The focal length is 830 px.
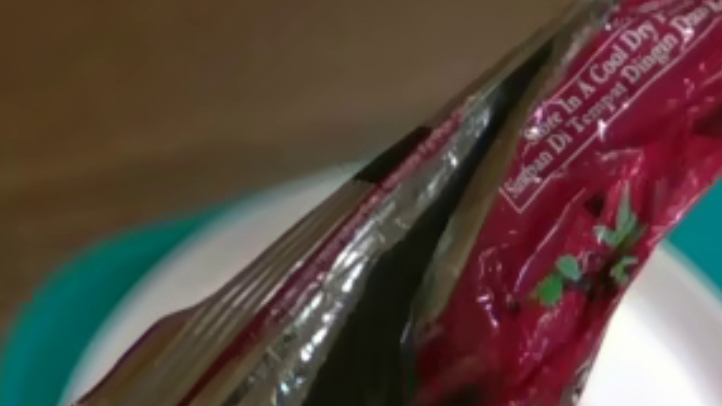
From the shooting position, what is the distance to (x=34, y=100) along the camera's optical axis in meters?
0.239

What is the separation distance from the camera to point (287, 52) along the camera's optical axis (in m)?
0.242

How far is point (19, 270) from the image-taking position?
0.227m

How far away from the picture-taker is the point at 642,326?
205 mm

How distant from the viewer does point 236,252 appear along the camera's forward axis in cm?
20.4

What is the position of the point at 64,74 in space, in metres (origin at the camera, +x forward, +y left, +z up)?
(0.241, 0.085, 0.036)

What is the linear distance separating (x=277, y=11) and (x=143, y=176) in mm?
62

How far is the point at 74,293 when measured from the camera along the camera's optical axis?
0.213 m

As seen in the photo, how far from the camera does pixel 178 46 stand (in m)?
0.242

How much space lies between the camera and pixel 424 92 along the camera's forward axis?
23.9 cm

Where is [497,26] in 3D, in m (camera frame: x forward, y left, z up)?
(0.244, -0.040, 0.051)

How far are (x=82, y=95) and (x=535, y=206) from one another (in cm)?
17.0

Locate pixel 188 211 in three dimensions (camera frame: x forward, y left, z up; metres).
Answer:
(0.231, 0.048, -0.003)

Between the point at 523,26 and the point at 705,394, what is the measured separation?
0.374 ft

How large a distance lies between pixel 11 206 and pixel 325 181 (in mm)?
92

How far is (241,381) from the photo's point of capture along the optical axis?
9.3cm
